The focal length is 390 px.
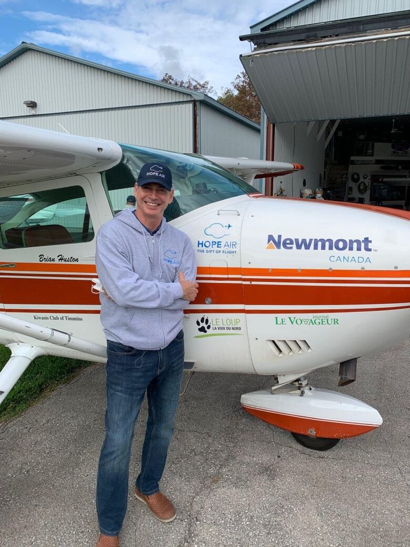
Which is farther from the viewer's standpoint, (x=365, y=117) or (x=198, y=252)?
(x=365, y=117)

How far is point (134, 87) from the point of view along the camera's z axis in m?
11.7

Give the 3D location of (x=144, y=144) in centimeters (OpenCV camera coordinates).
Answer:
(-180, -386, 1161)

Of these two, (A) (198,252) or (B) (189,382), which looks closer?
(A) (198,252)

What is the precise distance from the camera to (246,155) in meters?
16.7

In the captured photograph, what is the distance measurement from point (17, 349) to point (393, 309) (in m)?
2.42

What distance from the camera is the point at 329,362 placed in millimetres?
2322

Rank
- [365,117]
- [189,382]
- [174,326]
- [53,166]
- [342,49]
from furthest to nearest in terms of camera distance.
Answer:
[365,117], [342,49], [189,382], [53,166], [174,326]

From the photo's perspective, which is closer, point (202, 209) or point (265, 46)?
point (202, 209)

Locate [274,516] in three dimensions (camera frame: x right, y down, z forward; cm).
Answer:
(39, 136, 217)

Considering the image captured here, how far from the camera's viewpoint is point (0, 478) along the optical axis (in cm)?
253

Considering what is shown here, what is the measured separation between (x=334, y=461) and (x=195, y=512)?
102 cm

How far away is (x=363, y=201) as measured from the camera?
16672 mm

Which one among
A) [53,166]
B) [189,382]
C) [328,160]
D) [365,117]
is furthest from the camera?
[328,160]

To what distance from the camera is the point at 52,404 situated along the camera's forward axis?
3.47 meters

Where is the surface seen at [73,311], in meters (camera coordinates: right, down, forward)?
(-0.88, 0.25, 2.59)

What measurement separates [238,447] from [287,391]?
21.6 inches

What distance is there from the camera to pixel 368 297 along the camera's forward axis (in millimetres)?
2064

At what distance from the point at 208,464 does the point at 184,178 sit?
194 cm

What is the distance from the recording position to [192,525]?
2.11 meters

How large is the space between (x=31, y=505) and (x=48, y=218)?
1.77m

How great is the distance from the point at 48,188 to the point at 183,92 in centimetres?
937

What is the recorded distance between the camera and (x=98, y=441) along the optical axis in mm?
2881
